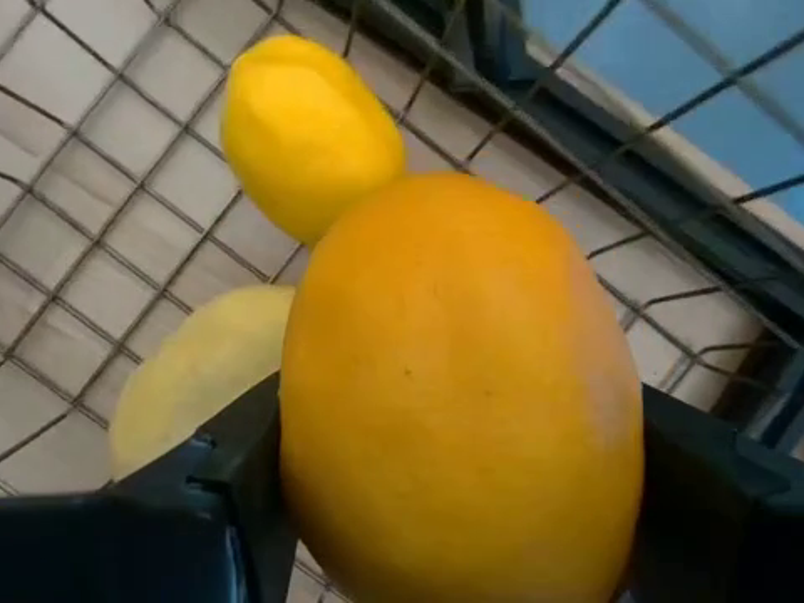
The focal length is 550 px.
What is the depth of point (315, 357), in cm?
7.7
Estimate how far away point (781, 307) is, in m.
0.19
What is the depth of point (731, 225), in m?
0.19
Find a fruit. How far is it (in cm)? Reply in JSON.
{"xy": [461, 391], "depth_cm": 6.8}
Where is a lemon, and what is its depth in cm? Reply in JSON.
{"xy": [218, 354], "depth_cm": 14.3}
